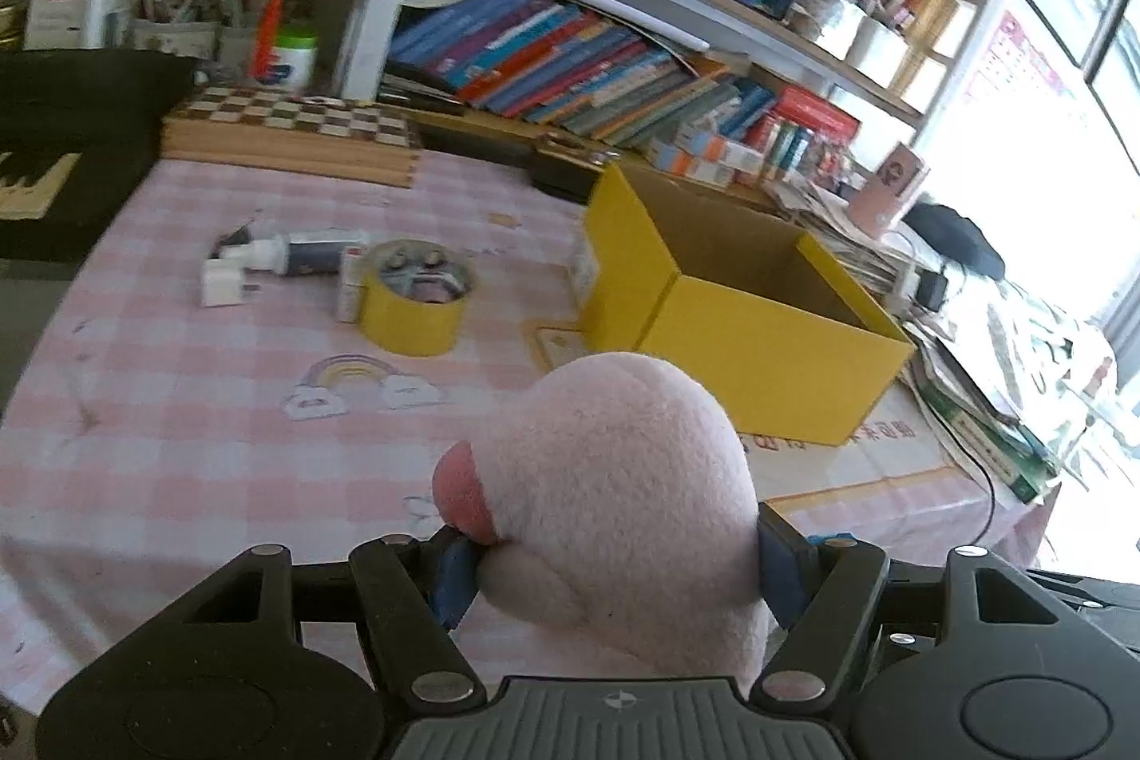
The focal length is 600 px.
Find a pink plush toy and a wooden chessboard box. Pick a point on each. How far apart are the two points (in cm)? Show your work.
Pink plush toy: pixel (609, 491), depth ≈ 11.6 cm
Wooden chessboard box: pixel (223, 124), depth ≈ 45.8 cm
Difference in the image plane ≈ 47.0 cm
Depth difference = 45.8 − 11.6 = 34.2 cm
Total distance = √(difference in the image plane² + depth difference²) = √(47.0² + 34.2²) = 58.1 cm
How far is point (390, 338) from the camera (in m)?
0.38
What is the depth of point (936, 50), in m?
0.90
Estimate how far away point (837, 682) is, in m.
0.06
